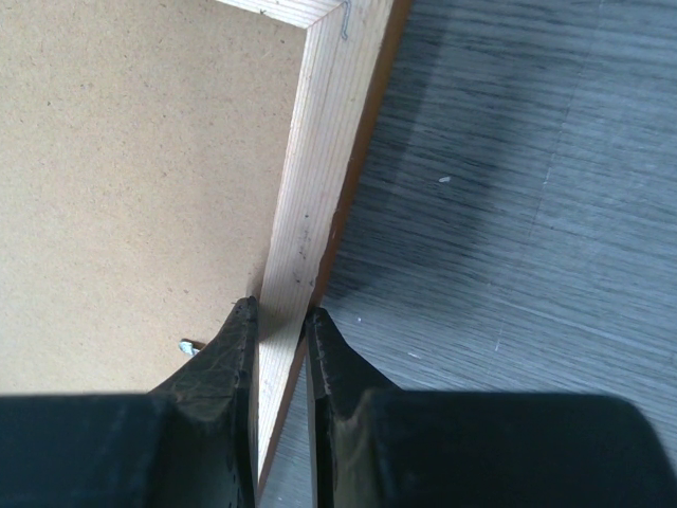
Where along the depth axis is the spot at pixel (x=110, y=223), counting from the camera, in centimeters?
15.1 cm
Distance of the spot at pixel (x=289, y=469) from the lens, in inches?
8.8 in
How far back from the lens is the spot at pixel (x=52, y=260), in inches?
6.9 in
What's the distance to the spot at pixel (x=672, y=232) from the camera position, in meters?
0.107 m
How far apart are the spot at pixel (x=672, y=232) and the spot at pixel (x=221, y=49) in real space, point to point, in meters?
0.110 m
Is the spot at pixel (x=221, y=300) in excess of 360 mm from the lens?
nope
